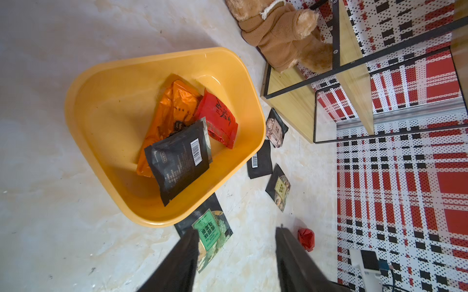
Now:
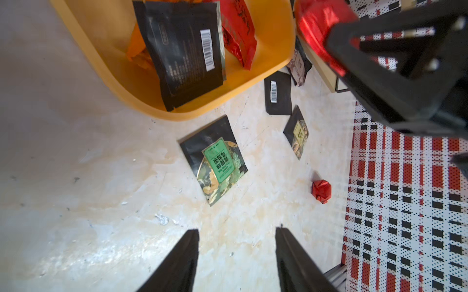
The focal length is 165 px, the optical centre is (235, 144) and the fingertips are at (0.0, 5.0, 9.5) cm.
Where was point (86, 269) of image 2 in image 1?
out of view
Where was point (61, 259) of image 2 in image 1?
out of view
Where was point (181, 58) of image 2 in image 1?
[176, 166]
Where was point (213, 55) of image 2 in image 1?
[201, 152]
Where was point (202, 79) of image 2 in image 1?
[192, 172]
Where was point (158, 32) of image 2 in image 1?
[160, 157]
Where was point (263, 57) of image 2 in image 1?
[242, 137]
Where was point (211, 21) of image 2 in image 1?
[198, 132]
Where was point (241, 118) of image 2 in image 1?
[226, 188]
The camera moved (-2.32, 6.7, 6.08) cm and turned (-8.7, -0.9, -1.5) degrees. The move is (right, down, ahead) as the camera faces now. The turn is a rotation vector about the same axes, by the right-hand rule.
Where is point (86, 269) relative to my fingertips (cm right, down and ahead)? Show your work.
Match in image 1: out of view, so can't triangulate
Depth ≈ 13.9 cm
Right of the camera ≈ -12.7 cm
Down from the camera ≈ 10.0 cm
Offset = (right, down, depth) - fingertips = (-12.7, 10.0, 13.9) - (0.0, 5.0, 9.5) = (-12.7, 5.0, 4.4) cm
Between the fingers? no
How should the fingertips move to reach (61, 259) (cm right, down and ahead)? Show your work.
Match in image 1: out of view, so can't triangulate
Depth ≈ 12.9 cm
Right of the camera ≈ -13.8 cm
Down from the camera ≈ 8.5 cm
Offset = (right, down, depth) - fingertips = (-13.8, 8.5, 12.9) - (0.0, 5.0, 9.5) = (-13.8, 3.5, 3.4) cm
Between the fingers? no
